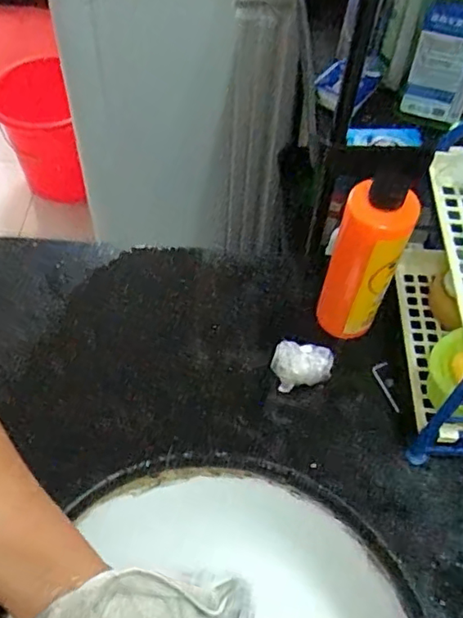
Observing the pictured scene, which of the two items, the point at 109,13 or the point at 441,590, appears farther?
the point at 109,13

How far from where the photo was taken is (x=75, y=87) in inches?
43.06

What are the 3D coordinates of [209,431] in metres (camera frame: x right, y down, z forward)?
(-0.023, 0.121, 0.552)

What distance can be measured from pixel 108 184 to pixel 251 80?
0.43 m

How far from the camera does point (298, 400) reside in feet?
1.87

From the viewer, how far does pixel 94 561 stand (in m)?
0.37

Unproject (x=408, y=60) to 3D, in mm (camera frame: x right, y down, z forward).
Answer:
(180, -251, 617)

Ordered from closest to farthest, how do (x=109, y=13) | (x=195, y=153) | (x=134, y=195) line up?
(x=109, y=13) < (x=195, y=153) < (x=134, y=195)

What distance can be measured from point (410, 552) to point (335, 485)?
8.1cm

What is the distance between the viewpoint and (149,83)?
107.6 cm

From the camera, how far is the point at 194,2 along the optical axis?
3.130 feet

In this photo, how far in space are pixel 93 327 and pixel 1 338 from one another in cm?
9.7

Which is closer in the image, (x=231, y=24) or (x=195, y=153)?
(x=231, y=24)

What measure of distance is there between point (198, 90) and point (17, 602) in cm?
91.7

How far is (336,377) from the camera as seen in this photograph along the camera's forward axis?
0.58 meters

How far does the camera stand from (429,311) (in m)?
0.59

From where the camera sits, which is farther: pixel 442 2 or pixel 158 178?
pixel 158 178

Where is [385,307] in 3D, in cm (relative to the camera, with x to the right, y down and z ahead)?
(16.6, 0.0, 63.4)

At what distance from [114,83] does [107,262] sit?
54.2 centimetres

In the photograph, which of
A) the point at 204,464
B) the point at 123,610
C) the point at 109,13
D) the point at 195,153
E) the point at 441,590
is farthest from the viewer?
the point at 195,153

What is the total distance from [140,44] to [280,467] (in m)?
0.82

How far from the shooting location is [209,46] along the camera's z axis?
3.235ft

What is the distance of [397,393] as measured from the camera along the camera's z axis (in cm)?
56.3
